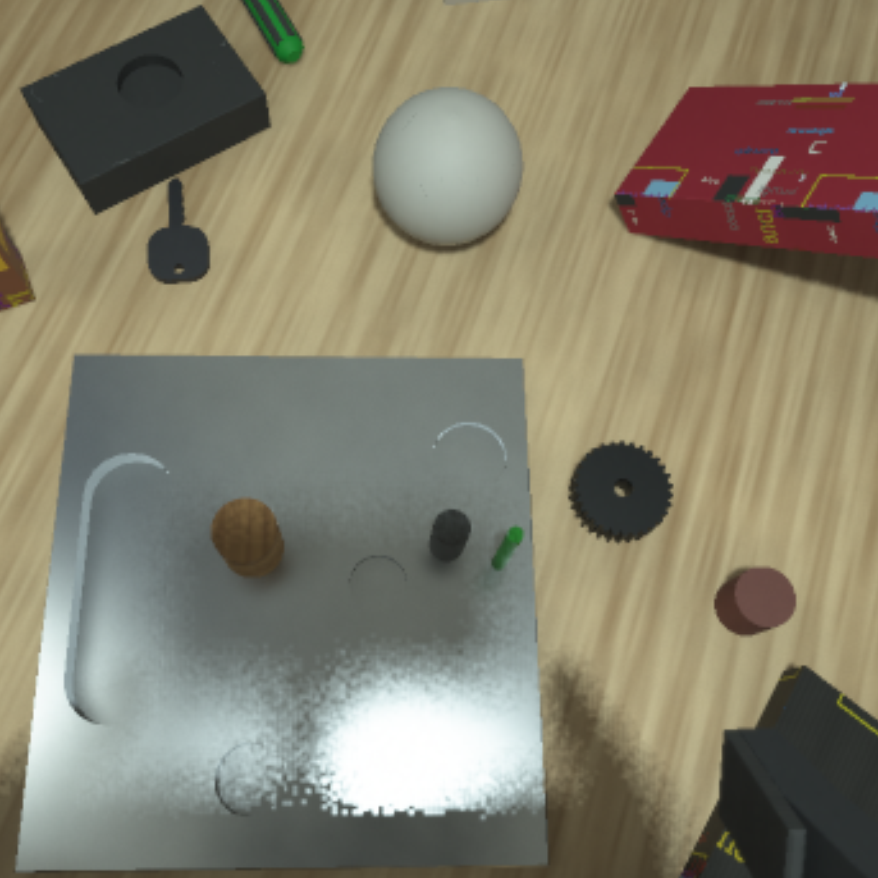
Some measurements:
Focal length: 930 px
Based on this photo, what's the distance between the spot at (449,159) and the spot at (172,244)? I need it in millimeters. 116
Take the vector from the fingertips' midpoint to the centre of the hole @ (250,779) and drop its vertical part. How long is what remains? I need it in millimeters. 36
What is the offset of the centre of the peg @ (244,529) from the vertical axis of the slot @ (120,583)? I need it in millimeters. 46
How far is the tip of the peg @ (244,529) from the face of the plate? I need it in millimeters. 25
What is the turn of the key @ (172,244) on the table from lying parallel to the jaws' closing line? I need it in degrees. 84
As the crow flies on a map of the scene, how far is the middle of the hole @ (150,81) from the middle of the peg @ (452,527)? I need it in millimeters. 218
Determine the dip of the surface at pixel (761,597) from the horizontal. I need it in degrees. 0
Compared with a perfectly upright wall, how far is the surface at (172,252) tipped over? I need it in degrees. 89
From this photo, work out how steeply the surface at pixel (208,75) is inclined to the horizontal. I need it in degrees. 0
